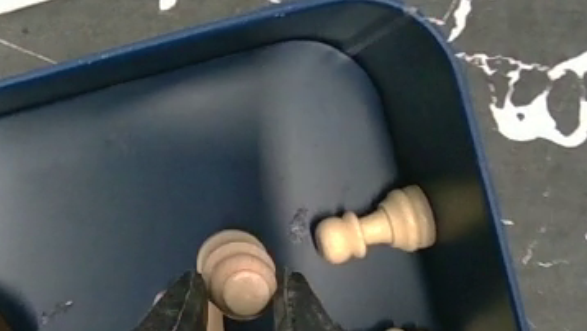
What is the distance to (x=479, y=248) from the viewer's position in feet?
0.471

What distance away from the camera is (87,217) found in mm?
174

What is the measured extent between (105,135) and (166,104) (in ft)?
0.055

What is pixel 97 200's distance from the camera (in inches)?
6.85

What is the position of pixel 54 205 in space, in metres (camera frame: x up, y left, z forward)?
(-0.010, 0.059, 0.172)

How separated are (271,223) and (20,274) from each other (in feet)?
0.207

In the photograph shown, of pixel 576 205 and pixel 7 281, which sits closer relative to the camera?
pixel 7 281

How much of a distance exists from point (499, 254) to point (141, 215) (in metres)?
0.087

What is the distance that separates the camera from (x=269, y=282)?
0.147 metres

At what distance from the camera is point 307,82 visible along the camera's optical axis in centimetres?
18.2

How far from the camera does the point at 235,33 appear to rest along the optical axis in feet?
0.456

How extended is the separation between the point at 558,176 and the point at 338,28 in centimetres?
8.0

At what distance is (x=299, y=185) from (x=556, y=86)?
3.02 inches

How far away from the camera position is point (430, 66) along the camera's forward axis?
139 millimetres

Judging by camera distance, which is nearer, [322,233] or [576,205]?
[322,233]

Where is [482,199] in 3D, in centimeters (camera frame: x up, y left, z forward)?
(-0.7, -3.6, 13.5)

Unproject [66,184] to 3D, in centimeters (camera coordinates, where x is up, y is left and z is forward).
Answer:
(-0.5, 5.6, 17.3)

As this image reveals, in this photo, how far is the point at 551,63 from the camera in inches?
7.73

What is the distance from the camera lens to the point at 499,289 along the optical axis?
139mm

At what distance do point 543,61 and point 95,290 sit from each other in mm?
133
